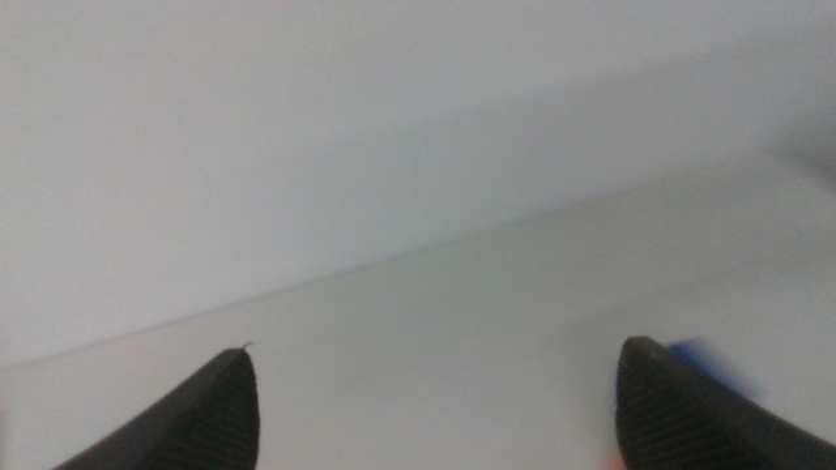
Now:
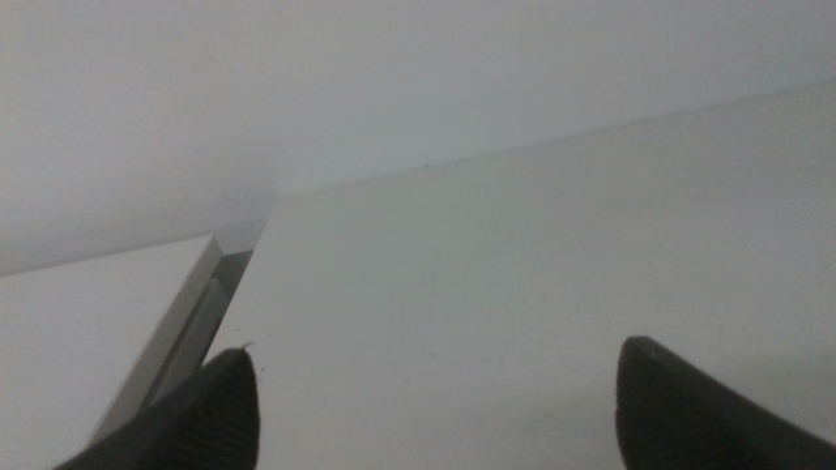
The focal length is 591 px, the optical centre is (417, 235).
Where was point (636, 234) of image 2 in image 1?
[371, 422]
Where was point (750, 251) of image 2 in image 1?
[453, 440]
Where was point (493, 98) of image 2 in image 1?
[234, 258]
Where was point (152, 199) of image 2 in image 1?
out of view
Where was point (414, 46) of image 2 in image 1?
[145, 224]
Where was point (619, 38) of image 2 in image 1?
[348, 202]
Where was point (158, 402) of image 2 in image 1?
on the gripper
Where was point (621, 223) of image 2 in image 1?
[358, 408]
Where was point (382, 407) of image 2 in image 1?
out of view
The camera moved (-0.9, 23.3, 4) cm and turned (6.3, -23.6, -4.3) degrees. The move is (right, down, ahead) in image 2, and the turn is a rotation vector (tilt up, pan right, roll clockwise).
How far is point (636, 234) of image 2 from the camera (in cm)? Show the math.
Match in image 1: (371, 422)
Lens distortion: small
Corrected for the turn = (371, 422) rotated by (-6.3, 23.6, 4.3) degrees = (607, 514)
Shift in y = 514 - 234 = 280 px
Pixels from centre = 514 - 235 = 279 px
Depth = (focal length · move down - pixels from centre · move ahead) / shift = (591 · 23.3 - 279 · 4) / 280 = (13770.3 - 1116) / 280 = 12654.3 / 280 = 45.2 cm
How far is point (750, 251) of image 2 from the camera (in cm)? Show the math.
Match in image 1: (453, 440)
Lens distortion: small
Corrected for the turn = (453, 440) rotated by (-6.3, 23.6, 4.3) degrees = (706, 559)
Shift in y = 559 - 251 = 308 px
Pixels from centre = 559 - 235 = 324 px
Depth = (focal length · move down - pixels from centre · move ahead) / shift = (591 · 23.3 - 324 · 4) / 308 = (13770.3 - 1296) / 308 = 12474.3 / 308 = 40.5 cm
